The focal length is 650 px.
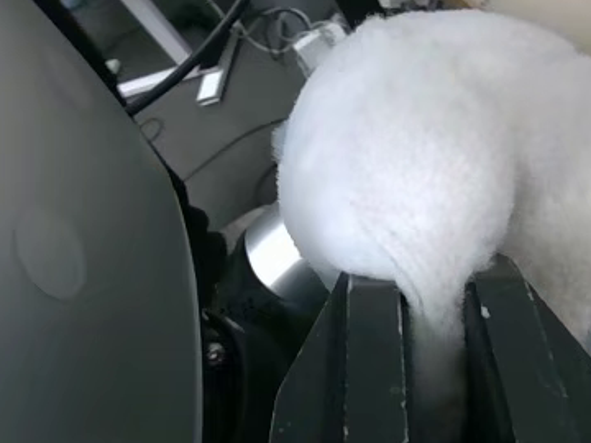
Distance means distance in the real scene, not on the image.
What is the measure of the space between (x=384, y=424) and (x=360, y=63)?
0.186 ft

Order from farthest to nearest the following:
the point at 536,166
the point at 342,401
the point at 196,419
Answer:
the point at 196,419 > the point at 536,166 > the point at 342,401

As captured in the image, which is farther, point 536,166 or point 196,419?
point 196,419

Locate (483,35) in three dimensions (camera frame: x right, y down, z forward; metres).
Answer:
(0.030, -0.029, 0.099)

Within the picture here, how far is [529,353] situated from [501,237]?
2.0 cm

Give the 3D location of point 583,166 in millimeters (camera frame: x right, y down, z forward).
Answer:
(43, -8, 94)

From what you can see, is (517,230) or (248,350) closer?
(517,230)

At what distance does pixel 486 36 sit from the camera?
99 millimetres

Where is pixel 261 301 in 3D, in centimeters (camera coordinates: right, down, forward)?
(-1.7, 4.1, 33.9)

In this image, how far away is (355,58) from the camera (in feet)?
0.33

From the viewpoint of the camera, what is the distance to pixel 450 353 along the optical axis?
0.08 meters

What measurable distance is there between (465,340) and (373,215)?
1.9 cm

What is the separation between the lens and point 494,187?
82 mm

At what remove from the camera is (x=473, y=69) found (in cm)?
9.3

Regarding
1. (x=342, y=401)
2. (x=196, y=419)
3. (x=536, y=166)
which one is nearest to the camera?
(x=342, y=401)

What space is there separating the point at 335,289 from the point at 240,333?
21.8cm

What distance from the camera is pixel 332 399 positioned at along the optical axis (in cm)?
6.6

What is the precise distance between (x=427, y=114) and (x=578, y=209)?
0.093ft

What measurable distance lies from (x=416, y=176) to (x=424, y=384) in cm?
2.6

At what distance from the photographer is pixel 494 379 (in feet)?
0.22

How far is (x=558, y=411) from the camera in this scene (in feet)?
0.21

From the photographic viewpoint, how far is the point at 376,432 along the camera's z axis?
0.06 m

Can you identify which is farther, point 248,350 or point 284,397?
point 248,350
